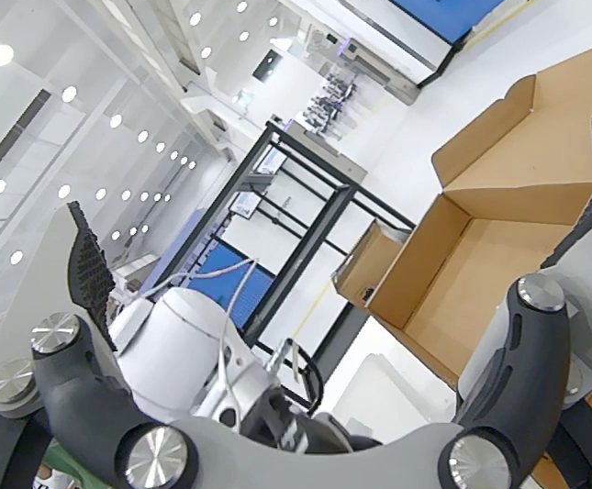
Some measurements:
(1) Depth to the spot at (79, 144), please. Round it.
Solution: around 5.1 m
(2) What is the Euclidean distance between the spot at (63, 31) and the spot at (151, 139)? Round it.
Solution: around 1.7 m
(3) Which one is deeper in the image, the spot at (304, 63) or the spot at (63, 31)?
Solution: the spot at (304, 63)
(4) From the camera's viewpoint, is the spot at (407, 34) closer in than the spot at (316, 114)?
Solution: yes
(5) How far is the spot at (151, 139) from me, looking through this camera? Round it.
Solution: around 5.4 m
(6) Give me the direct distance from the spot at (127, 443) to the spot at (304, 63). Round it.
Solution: around 5.0 m
